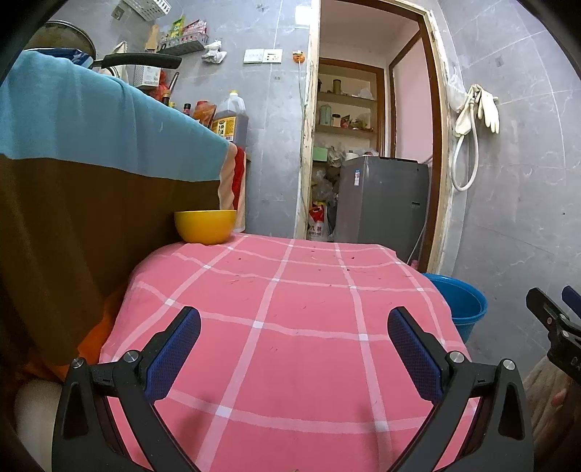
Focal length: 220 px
From where this photo was taken, how far away is the yellow bowl at (205, 225)?
[1] 0.843 m
[2] 0.390 m
[3] 0.573 m
[4] 0.265 m
Answer: [2]
How far apart, point to point, are the pink checked tablecloth at (291, 327) and the yellow bowl at (205, 225)?
[1] 0.189 m
[2] 0.268 m
Answer: [2]
Estimate the distance between the camera and the pink checked tablecloth at (291, 327).
[1] 0.206 m
[2] 0.362 m
Answer: [1]
Distance of the surface at (382, 68) from the lens?
[1] 1.029 m
[2] 1.668 m
Answer: [2]
Can you tell me which is farther away, the surface at (365, 166) or the surface at (146, 191)?
[1] the surface at (146, 191)
[2] the surface at (365, 166)
Answer: [2]
Tell me the distance from the viewpoint to the surface at (250, 116).
[1] 0.799 m
[2] 0.474 m
Answer: [1]
